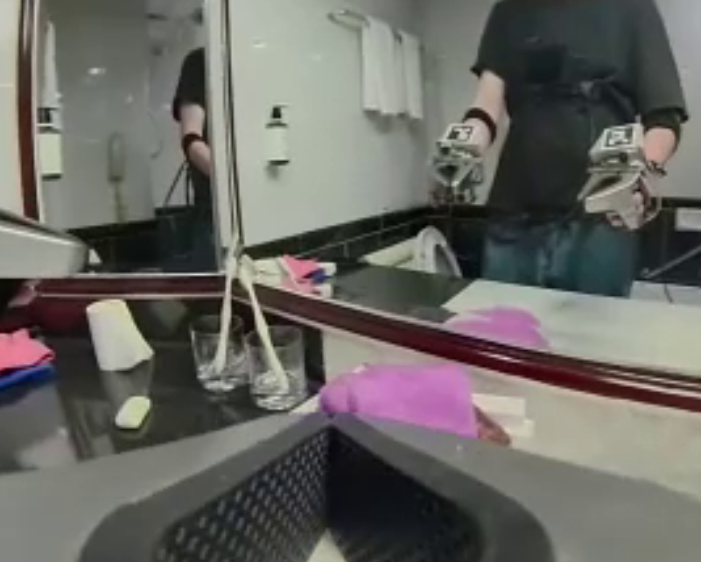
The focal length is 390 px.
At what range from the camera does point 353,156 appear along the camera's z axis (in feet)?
4.595

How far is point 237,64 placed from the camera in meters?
0.934

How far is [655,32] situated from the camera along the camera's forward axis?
2.312 feet

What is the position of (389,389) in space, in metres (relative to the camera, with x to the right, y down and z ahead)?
(0.037, 0.104, 0.376)

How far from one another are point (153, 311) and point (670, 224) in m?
2.460

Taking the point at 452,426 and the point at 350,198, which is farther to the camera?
the point at 350,198

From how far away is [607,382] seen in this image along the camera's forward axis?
33.3cm

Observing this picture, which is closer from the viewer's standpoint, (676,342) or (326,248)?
(676,342)

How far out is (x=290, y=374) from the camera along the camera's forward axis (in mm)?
520

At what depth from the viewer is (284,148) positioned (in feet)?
3.395

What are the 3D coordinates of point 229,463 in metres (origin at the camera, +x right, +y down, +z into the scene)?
(-0.026, 0.041, 0.083)

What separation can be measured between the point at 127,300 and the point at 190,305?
0.123 metres

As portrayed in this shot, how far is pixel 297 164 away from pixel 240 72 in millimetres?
337

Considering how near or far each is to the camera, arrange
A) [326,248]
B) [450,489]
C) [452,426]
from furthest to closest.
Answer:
[326,248] > [452,426] > [450,489]

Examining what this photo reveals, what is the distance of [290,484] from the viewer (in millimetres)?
96

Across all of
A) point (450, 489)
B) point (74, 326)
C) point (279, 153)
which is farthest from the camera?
point (279, 153)

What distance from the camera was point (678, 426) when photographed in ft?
0.974

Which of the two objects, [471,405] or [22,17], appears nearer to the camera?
[471,405]

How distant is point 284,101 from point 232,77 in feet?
0.653

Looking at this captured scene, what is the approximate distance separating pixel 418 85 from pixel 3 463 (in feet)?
5.794

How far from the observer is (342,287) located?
1.021 metres

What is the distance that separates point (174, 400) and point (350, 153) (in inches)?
42.87

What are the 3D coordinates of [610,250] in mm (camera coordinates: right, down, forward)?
(646, -57, 887)
